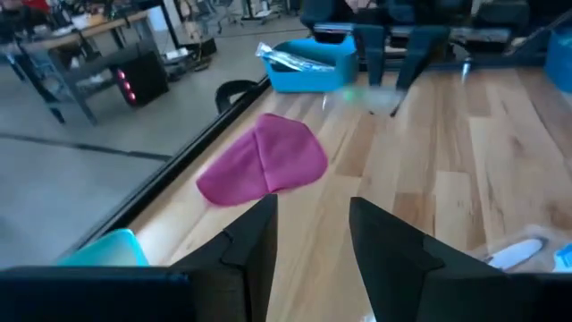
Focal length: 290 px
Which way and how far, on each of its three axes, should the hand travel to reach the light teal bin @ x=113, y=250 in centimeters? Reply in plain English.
The displacement from the fingertips to the light teal bin @ x=113, y=250 in the end-effector frame is 18 cm left, 12 cm down and 13 cm forward.
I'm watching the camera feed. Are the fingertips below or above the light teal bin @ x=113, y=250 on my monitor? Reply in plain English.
The fingertips appear above the light teal bin @ x=113, y=250 in the image.
